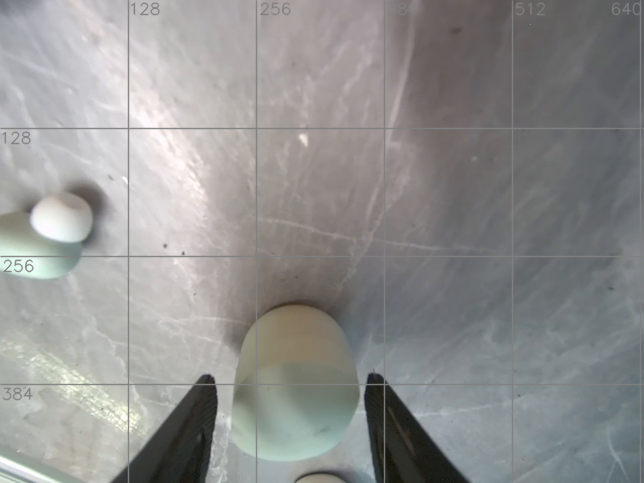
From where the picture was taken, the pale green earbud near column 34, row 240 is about 6 centimeters away.
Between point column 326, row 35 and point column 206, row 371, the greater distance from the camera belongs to point column 206, row 371.
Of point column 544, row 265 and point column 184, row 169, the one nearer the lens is point column 184, row 169.
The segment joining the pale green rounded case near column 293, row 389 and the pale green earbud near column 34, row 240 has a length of 8 centimeters.
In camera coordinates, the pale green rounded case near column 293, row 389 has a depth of 8 centimeters.
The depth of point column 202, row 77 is 6 centimeters.
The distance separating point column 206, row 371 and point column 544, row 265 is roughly 13 centimeters.
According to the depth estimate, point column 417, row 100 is 7 centimeters from the camera.
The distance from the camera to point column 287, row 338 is 8 centimeters.
